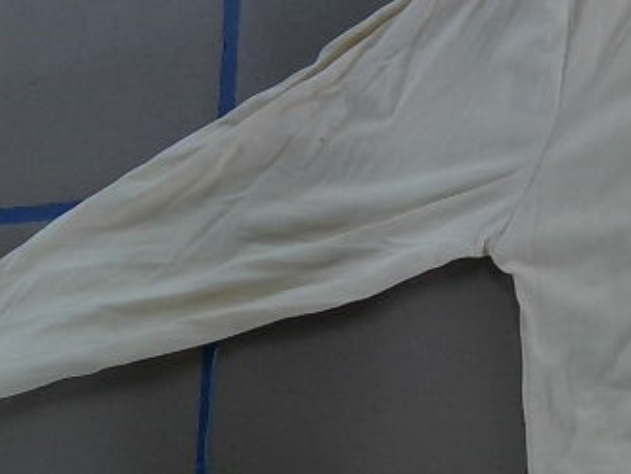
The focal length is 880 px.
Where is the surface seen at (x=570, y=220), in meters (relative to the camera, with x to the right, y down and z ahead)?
(0.106, -0.007, 0.363)

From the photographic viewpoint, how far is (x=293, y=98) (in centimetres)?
43.9

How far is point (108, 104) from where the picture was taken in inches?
20.07

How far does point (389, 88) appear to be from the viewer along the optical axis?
42.0 cm

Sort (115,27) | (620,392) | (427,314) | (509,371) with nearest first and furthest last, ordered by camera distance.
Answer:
(620,392), (509,371), (427,314), (115,27)

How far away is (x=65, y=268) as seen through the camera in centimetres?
49.7

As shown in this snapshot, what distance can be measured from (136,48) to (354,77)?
14.3cm

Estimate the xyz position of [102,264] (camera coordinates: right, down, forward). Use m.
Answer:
(-0.114, 0.015, 0.484)

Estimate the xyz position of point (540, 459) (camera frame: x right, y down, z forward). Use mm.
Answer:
(91, 90, 350)

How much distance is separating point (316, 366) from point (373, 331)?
3.3 cm

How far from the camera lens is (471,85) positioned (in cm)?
39.9

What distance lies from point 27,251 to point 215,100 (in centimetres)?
14.2

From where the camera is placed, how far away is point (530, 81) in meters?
0.385

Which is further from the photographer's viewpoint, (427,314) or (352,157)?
(352,157)

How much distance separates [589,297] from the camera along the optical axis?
353mm

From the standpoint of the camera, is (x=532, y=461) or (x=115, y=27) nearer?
(x=532, y=461)

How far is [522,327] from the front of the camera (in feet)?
1.197

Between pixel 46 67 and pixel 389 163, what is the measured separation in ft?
0.786

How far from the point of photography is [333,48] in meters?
0.438

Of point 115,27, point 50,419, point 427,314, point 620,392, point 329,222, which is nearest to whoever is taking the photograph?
point 620,392

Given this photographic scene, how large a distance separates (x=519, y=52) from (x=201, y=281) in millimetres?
187

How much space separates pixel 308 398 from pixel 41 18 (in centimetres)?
29.6

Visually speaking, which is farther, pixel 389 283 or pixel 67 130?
pixel 67 130
